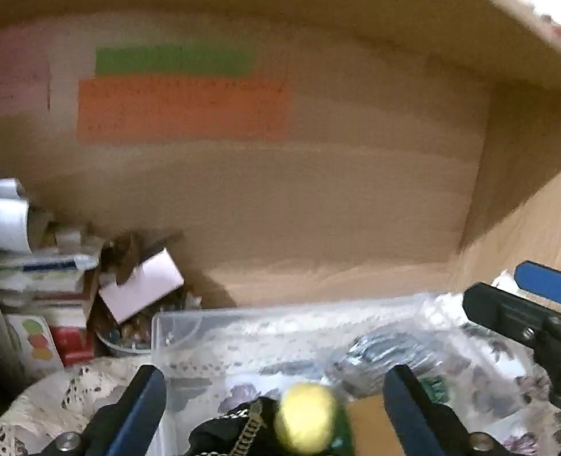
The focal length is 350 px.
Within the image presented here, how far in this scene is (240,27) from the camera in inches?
11.93

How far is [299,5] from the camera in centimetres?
25.4

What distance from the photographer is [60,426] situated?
17.7cm

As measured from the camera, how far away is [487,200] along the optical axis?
46.3cm

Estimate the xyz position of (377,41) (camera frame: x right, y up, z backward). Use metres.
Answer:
(0.108, 0.215, -0.352)

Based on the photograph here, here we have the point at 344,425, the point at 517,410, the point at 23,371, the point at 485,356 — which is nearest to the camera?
the point at 344,425

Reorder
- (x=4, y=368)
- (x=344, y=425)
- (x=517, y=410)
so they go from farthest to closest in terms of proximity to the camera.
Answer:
(x=517, y=410)
(x=4, y=368)
(x=344, y=425)

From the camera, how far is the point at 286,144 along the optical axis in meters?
0.37

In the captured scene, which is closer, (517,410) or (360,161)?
(517,410)

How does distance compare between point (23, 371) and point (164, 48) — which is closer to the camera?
point (23, 371)

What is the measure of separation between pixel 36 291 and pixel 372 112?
1.235 ft

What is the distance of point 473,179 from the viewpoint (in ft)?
1.58

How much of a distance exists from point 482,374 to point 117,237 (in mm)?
416

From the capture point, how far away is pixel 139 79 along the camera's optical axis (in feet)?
0.95

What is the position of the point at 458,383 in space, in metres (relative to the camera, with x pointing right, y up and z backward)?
(0.187, -0.155, -0.306)

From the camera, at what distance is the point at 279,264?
418 mm

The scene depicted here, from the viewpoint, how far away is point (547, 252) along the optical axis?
365mm

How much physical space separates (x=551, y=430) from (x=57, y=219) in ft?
1.81

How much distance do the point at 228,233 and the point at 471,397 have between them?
1.022 feet

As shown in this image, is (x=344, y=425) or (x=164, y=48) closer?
(x=344, y=425)

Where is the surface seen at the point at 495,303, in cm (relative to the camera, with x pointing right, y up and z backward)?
(9.5, -3.0, -13.2)

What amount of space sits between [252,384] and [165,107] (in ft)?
0.88

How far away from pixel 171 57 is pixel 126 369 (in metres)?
0.28
